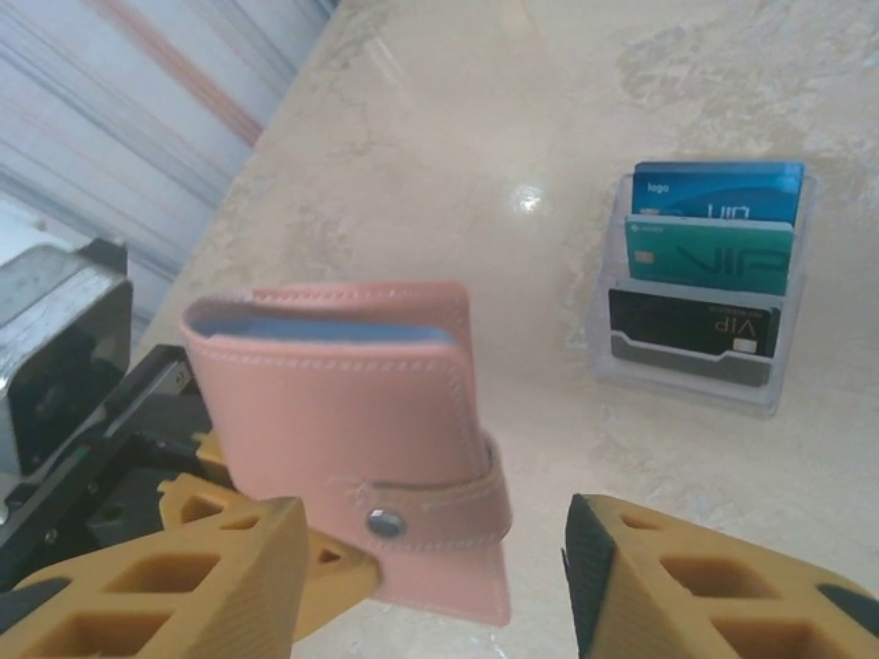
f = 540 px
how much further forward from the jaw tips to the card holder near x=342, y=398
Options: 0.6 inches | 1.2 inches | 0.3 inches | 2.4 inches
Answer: 1.2 inches
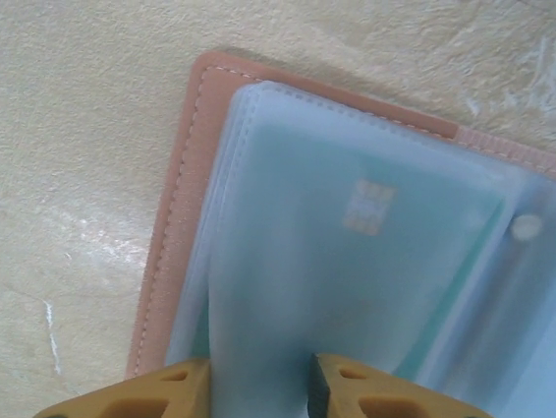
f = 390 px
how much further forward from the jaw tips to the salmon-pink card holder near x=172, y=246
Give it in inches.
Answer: 0.6 inches
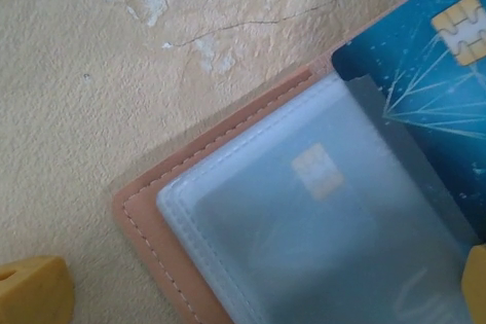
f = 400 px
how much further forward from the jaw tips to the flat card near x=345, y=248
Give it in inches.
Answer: 0.2 inches
